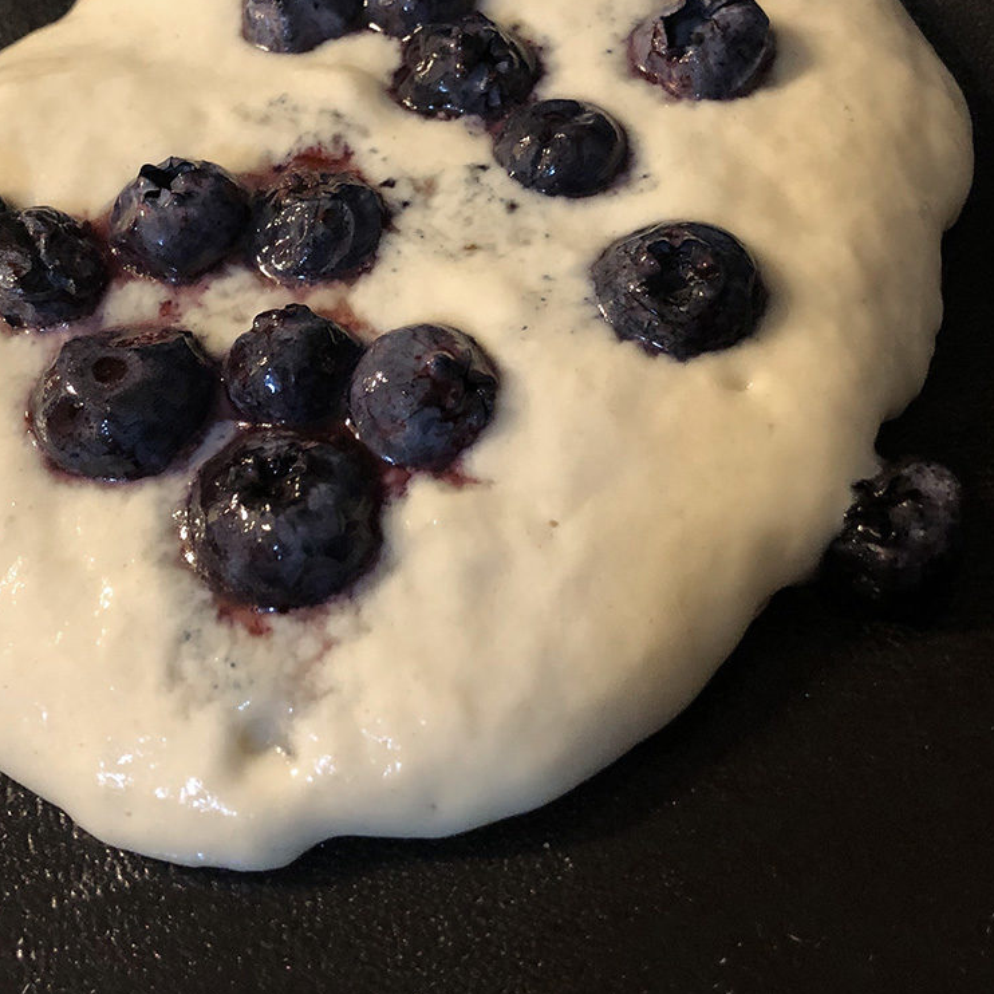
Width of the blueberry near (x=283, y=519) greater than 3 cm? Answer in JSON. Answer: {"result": false}
